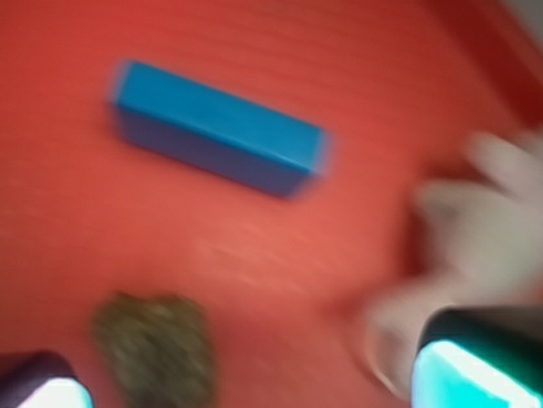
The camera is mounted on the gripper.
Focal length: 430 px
Q: What's the z-distance of the red tray at [251, 4] from the camera? Round it.
A: about 6 inches
Q: What's the z-distance of the spot at [242, 252] from the camera? Round it.
A: about 5 inches
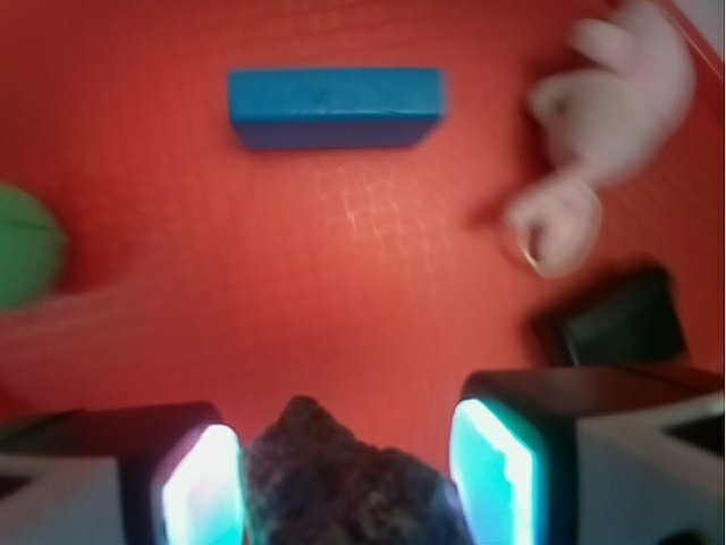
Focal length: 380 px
Q: What's the z-distance of the spot at [669, 212] from the camera? Round it.
A: about 5 inches
Q: What's the z-distance of the red tray at [339, 284] from the camera? Round it.
A: about 5 inches
